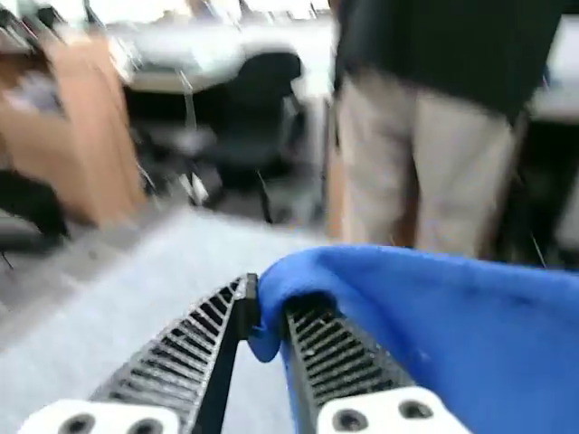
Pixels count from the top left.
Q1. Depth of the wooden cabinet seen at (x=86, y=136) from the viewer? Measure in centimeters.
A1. Approx. 140.8 cm

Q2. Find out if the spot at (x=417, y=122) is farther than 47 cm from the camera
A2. Yes

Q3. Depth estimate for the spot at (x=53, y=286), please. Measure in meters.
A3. Approx. 1.276 m

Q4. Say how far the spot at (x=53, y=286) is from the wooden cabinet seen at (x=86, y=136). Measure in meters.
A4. Approx. 0.507 m

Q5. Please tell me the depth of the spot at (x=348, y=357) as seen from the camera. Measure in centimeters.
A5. Approx. 8.8 cm

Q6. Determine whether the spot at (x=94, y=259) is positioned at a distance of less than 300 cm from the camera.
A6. Yes

